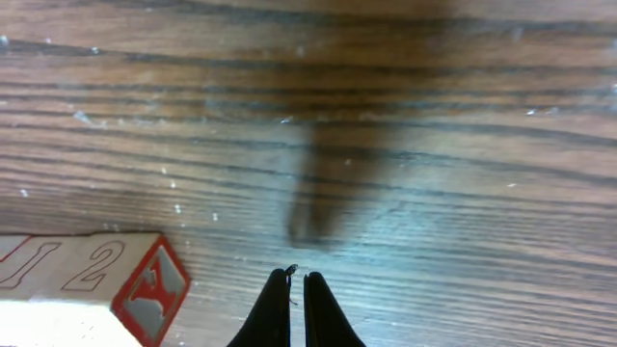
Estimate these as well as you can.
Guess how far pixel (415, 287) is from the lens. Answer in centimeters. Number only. 10.7
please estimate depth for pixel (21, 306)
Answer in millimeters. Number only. 97
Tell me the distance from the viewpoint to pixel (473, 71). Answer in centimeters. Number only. 6.4
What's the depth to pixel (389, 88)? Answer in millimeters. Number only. 69
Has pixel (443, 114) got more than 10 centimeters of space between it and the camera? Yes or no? No
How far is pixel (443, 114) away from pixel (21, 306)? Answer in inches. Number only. 5.3
